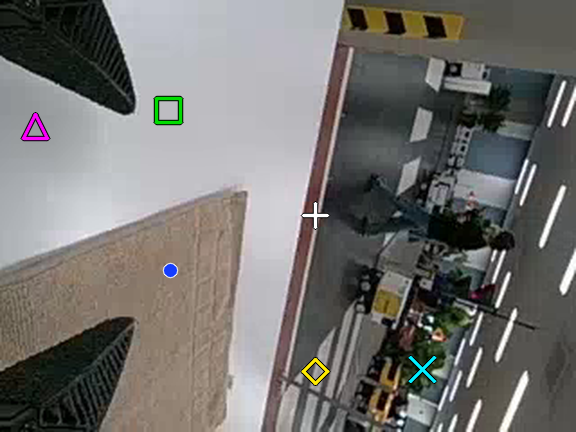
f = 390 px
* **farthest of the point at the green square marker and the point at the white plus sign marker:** point at the white plus sign marker
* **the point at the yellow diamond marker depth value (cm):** 480
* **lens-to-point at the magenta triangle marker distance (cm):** 21
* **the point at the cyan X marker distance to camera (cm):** 982
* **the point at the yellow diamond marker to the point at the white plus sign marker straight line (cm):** 252
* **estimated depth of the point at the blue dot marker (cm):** 34
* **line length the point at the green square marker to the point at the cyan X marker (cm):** 1090
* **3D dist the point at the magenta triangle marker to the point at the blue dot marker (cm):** 17
